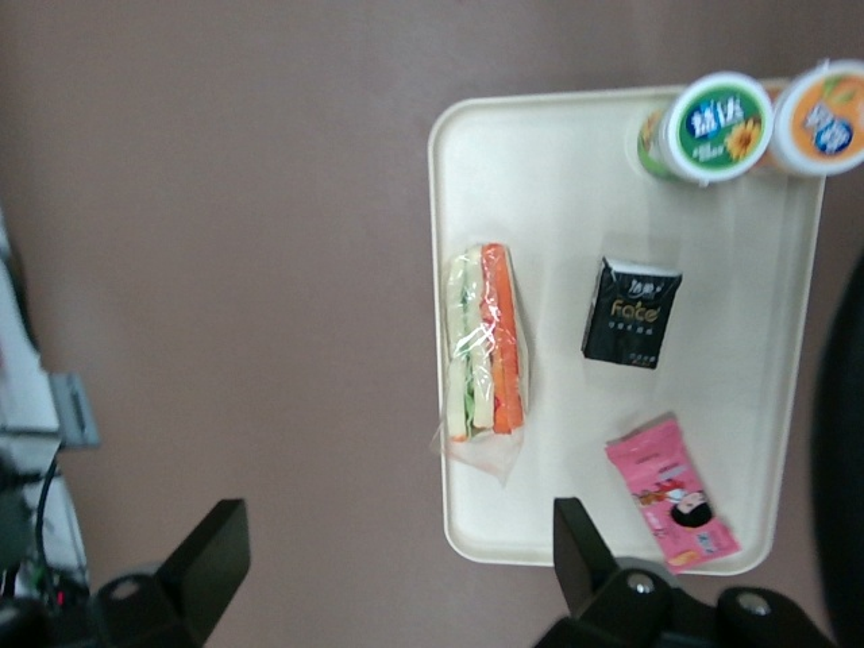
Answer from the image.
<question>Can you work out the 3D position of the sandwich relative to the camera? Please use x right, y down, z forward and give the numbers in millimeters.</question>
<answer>[33, 25, 374]</answer>
